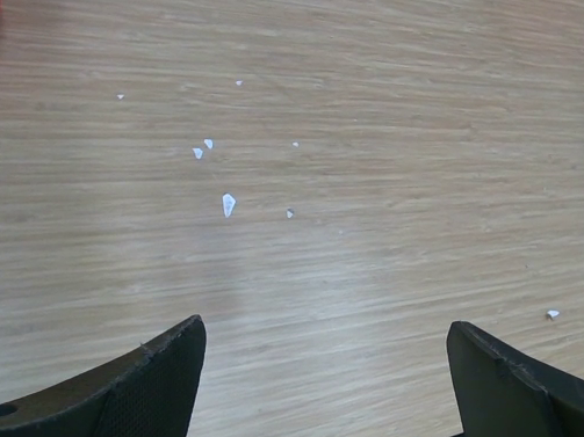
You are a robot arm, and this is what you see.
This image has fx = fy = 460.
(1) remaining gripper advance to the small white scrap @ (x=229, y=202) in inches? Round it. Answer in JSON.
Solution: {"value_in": 7}
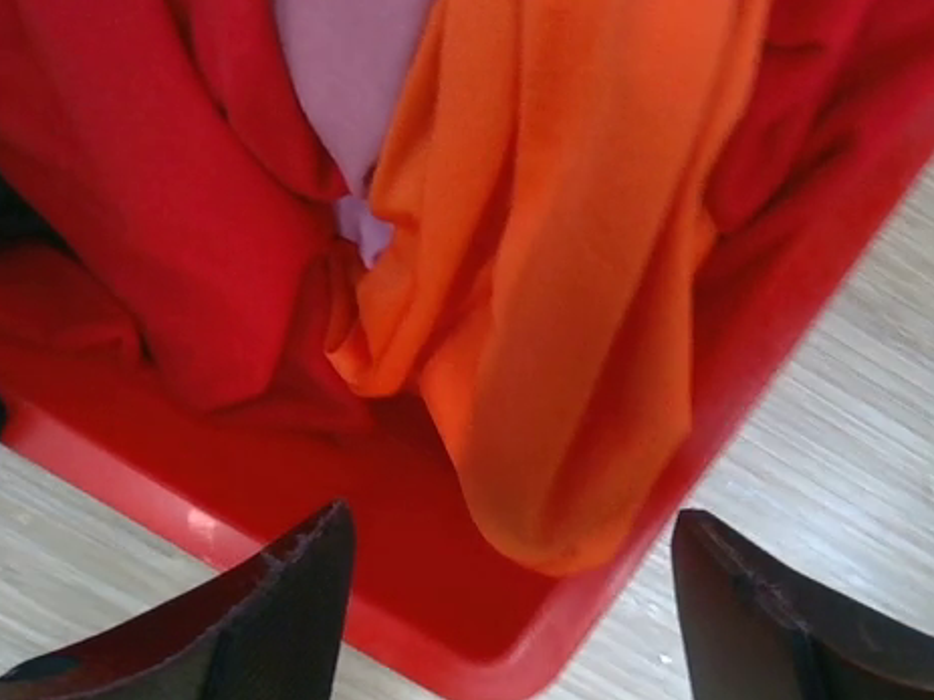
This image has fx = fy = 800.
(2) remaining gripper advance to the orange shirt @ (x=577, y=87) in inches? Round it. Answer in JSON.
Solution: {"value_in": 1}
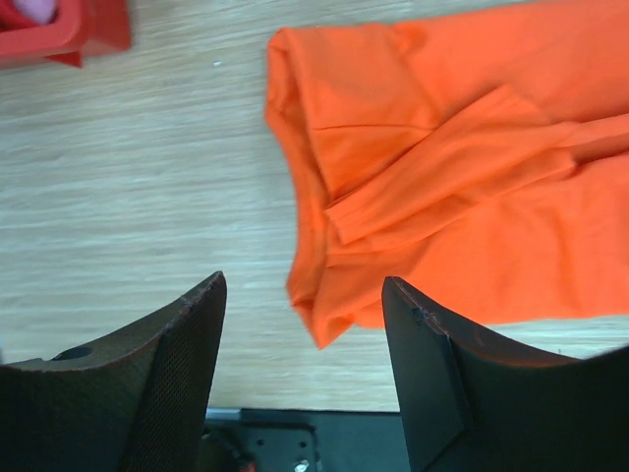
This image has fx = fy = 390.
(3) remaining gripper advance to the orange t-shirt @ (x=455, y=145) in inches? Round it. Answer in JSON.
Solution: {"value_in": 6}
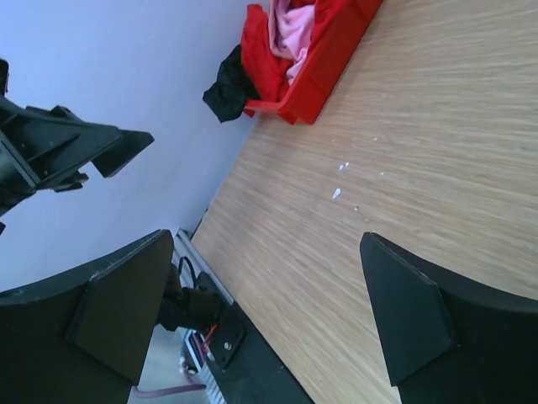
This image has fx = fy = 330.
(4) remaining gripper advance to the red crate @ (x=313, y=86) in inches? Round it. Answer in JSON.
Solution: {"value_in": 16}
